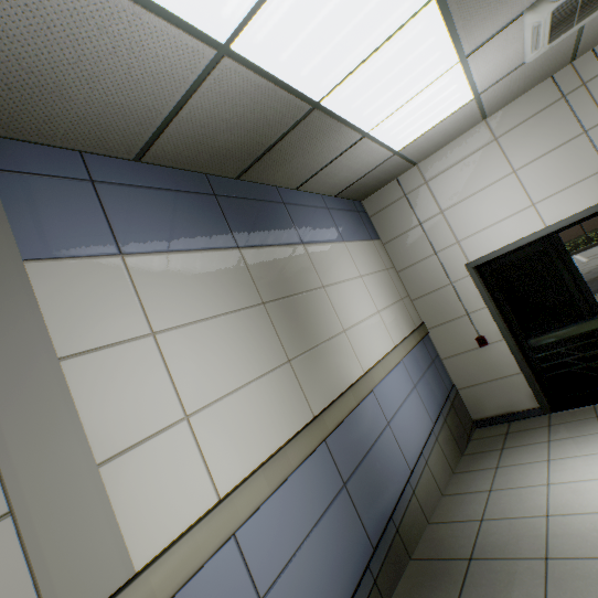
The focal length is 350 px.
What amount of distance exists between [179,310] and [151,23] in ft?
4.81

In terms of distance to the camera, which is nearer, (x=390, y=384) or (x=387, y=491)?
(x=387, y=491)

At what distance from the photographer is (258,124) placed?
8.51 feet

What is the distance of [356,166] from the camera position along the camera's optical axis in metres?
4.18

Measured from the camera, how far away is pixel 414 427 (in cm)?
390

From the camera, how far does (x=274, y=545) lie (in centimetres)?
205

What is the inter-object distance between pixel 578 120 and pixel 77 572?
19.3 feet

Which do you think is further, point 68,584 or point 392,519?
point 392,519

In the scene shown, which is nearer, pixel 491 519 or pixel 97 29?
pixel 97 29

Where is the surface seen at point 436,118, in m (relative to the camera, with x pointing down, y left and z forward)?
(-2.02, -1.54, 3.88)

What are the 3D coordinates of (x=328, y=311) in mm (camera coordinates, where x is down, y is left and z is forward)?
(122, -294, 3537)

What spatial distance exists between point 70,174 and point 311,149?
6.77 feet

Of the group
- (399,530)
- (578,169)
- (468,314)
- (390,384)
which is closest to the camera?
(399,530)

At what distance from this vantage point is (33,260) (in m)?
1.69

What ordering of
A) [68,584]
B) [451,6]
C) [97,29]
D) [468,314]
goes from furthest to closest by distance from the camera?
[468,314]
[451,6]
[97,29]
[68,584]

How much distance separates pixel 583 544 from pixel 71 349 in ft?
10.8

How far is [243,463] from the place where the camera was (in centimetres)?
211

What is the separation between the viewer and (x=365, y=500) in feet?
9.20

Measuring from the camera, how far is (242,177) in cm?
324

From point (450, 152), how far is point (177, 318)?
4.53 metres

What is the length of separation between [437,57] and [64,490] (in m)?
3.64

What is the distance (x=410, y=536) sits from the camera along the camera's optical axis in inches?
119

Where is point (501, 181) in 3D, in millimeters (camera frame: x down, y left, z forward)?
(-1571, -2699, 4636)
